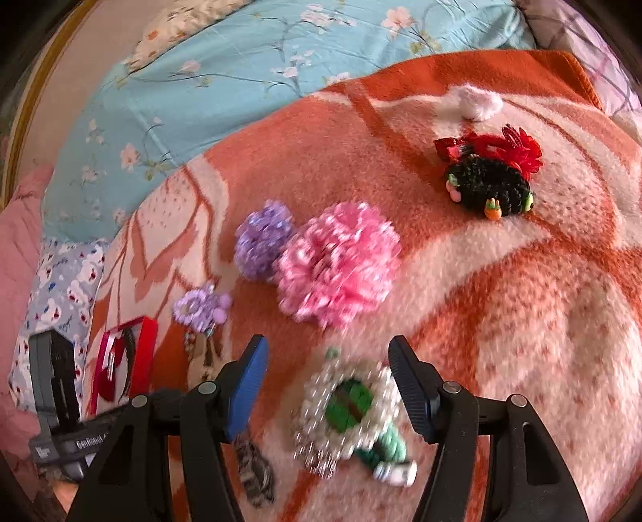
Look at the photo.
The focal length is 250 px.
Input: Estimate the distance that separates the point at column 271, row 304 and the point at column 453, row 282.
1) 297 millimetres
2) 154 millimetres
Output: 2
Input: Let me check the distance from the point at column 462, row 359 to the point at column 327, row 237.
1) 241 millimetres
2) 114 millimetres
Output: 2
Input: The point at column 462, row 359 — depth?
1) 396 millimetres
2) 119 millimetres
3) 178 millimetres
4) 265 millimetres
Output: 2
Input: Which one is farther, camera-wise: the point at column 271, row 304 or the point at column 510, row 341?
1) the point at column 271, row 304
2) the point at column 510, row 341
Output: 1
